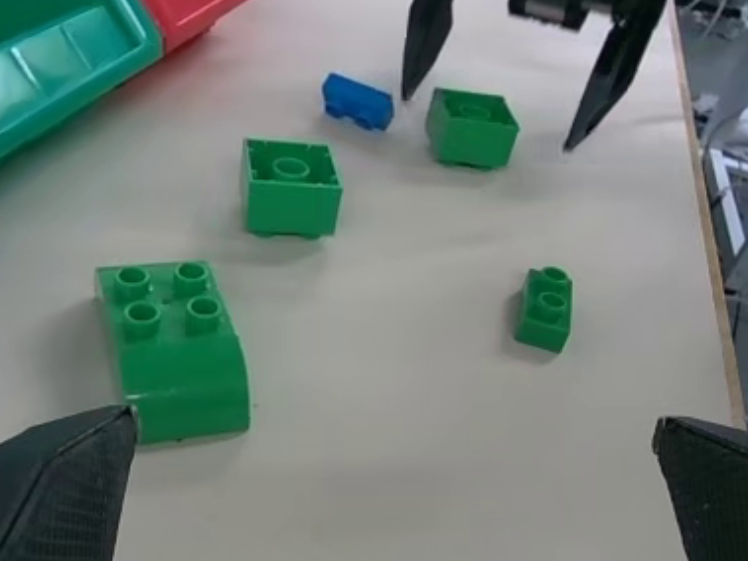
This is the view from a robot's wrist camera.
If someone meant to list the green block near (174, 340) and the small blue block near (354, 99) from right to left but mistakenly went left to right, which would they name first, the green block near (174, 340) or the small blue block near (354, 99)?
The green block
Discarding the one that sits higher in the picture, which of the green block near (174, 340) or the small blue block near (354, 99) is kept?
The green block
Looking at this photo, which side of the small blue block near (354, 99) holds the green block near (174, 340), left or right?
Left
